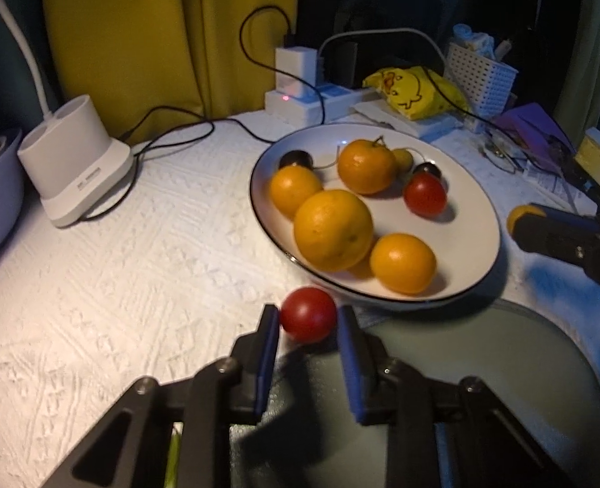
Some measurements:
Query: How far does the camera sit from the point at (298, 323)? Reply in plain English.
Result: Looking through the camera, the point at (298, 323) is about 11.6 centimeters away.
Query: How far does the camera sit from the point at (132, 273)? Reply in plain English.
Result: Looking through the camera, the point at (132, 273) is about 15.2 centimeters away.
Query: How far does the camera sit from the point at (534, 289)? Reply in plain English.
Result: Looking through the camera, the point at (534, 289) is about 15.6 centimeters away.
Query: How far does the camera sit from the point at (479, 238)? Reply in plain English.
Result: Looking through the camera, the point at (479, 238) is about 16.1 centimeters away.
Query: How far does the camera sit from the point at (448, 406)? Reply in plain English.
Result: Looking through the camera, the point at (448, 406) is about 6.0 centimeters away.
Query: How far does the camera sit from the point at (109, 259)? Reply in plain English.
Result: Looking through the camera, the point at (109, 259) is about 15.7 centimeters away.
